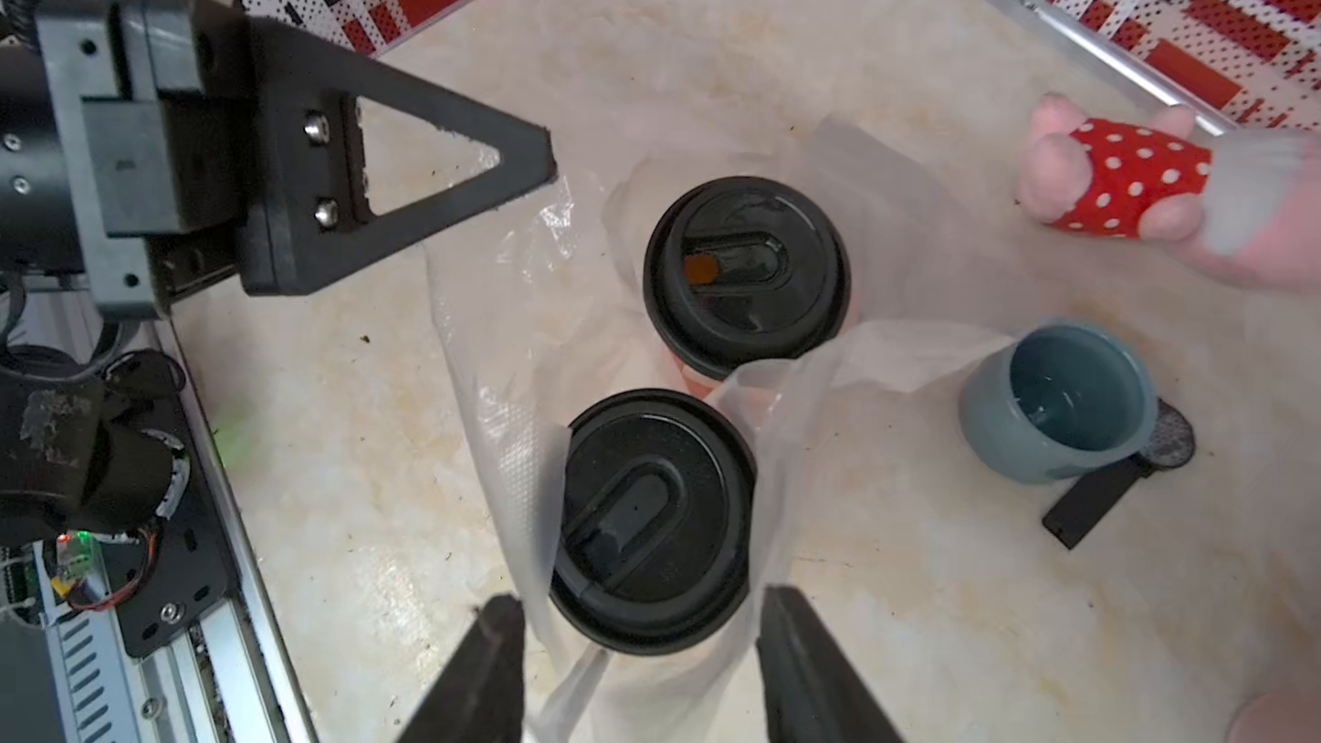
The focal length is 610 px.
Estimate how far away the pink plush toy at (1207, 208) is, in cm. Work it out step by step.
Real span ≈ 8.0 cm
Endpoints: (1195, 267), (1224, 135)
Span in pixels = √((1224 − 1195)² + (267 − 135)²) = 135 px
Distance = focal length × real span ÷ span in pixels = 610 × 8.0 ÷ 135 = 36.1 cm
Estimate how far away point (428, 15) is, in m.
0.66
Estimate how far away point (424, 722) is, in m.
0.07
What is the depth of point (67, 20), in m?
0.13
